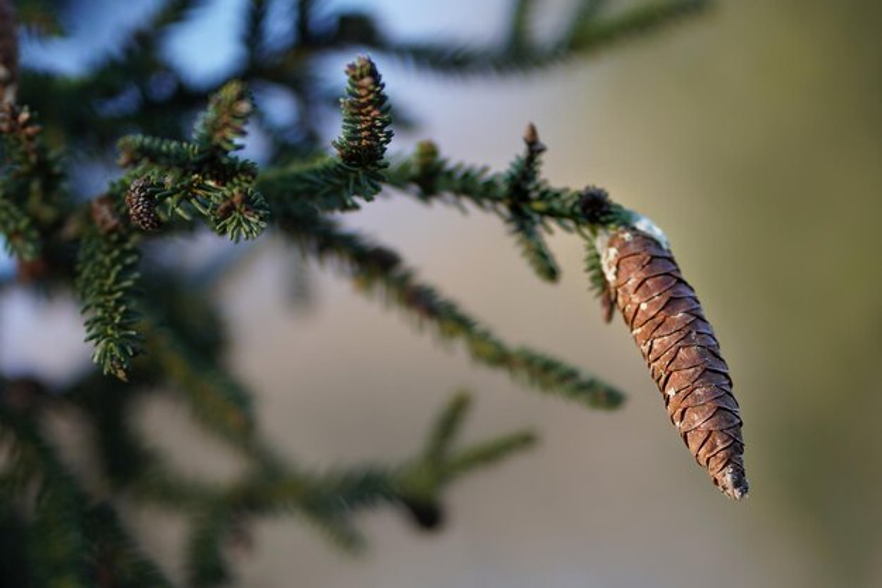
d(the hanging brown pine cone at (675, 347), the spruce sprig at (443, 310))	0.11 m
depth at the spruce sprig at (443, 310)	0.42 m
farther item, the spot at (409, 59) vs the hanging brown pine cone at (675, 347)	The spot at (409, 59)
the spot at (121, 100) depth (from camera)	0.48 m
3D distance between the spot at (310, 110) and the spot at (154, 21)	0.07 m
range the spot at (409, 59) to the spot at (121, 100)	0.11 m
